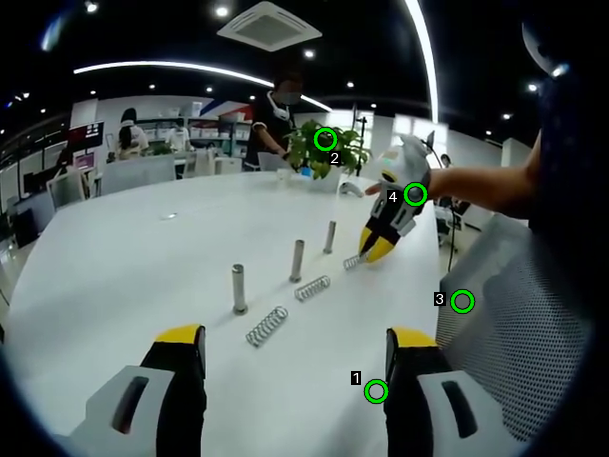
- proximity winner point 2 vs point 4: point 4
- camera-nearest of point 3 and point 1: point 1
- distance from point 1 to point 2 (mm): 821
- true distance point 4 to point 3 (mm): 187
